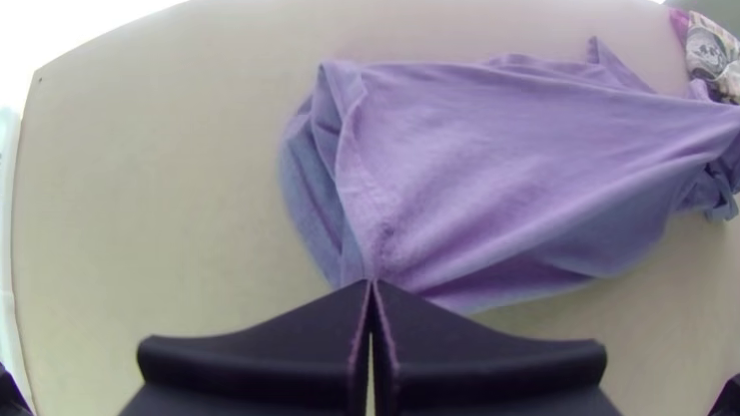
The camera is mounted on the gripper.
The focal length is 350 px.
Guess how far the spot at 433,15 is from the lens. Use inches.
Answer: 12.0 in or so.
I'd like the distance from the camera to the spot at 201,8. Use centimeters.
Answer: I'd estimate 28.3 cm.
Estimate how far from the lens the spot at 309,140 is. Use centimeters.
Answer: Depth: 24.8 cm.
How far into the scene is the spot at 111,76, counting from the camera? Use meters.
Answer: That's 0.254 m.
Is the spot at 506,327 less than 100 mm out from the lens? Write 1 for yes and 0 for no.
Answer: 0
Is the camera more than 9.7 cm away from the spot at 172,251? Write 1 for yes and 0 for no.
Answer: 1
